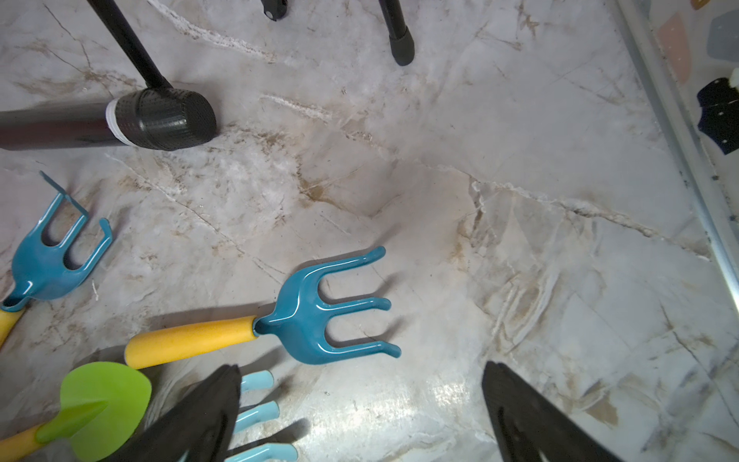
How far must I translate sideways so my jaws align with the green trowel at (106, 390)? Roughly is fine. 22 cm left
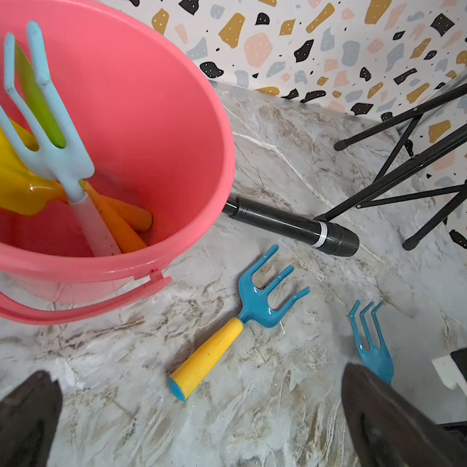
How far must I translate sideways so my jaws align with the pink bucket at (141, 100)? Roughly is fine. 6 cm left
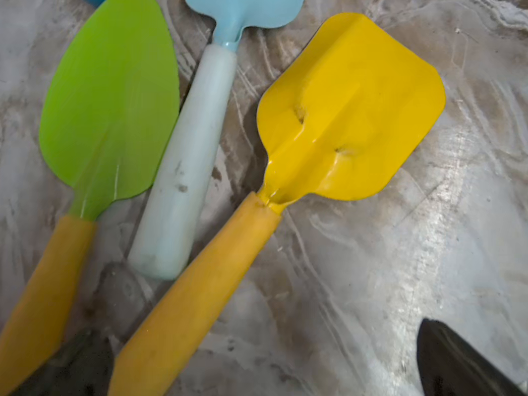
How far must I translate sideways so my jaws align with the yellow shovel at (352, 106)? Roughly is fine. 4 cm right
